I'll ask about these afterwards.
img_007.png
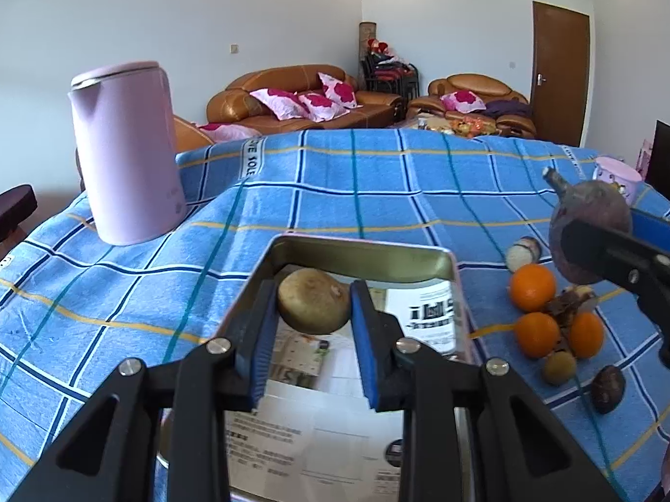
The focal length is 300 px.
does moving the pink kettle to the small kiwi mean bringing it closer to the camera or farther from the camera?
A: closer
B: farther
A

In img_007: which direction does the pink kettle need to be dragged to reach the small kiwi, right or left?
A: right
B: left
A

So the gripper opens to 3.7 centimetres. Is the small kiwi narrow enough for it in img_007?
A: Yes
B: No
A

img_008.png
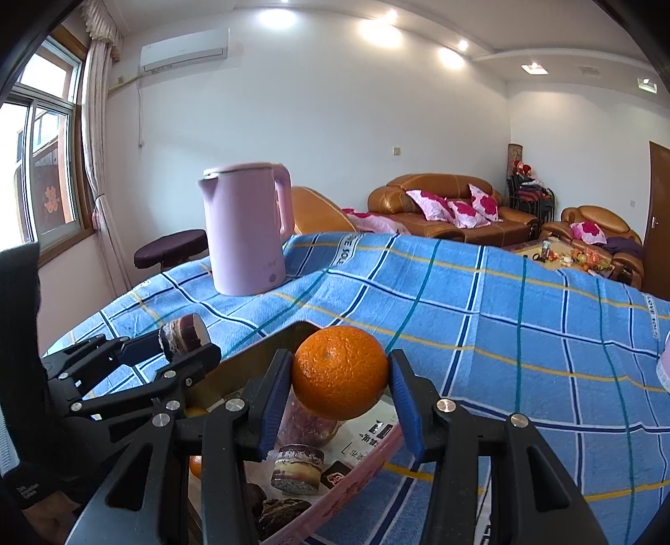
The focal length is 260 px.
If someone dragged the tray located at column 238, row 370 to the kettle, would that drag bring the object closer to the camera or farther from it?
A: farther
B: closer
A

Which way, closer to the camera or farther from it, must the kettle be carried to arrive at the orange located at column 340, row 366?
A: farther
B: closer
B

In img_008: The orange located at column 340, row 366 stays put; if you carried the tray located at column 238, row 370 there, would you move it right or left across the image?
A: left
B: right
B

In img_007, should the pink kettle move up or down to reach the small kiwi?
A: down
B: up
A

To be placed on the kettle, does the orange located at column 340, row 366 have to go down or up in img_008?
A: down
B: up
B

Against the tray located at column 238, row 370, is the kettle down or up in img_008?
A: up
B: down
A

